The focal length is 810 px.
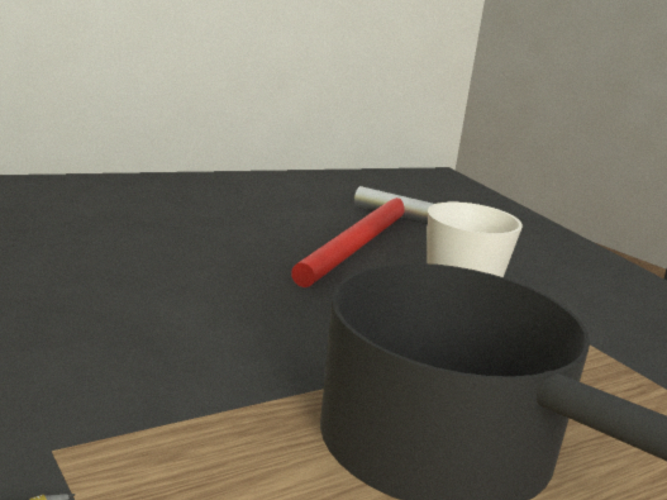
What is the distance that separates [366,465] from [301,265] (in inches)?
11.73

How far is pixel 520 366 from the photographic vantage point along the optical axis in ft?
2.001

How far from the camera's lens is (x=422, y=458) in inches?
19.19

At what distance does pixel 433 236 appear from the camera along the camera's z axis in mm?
749

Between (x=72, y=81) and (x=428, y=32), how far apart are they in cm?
50.7

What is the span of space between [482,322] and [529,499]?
0.486 feet

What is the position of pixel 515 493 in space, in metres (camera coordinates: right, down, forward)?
(0.113, 0.150, 0.505)

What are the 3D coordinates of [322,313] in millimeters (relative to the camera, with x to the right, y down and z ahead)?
(-10, 57, 738)

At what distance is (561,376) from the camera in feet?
1.553

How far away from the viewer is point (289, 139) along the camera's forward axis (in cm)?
114.9

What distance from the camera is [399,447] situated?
49.1 centimetres

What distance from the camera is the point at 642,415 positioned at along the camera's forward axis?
423mm

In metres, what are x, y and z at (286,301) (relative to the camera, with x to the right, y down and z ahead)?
(-0.043, 0.048, 0.751)

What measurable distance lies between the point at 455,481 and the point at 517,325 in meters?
0.157

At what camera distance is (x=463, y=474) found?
1.599 ft

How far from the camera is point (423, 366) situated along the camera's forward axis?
0.467m
